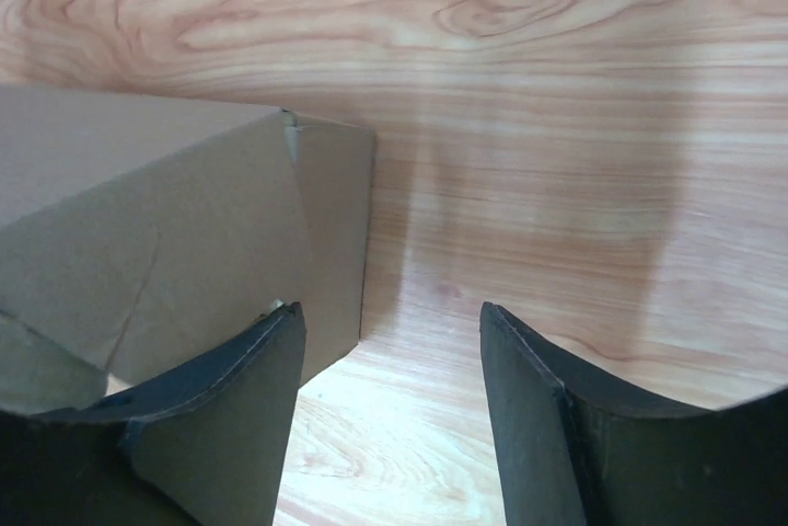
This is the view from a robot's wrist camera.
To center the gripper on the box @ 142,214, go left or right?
Left.
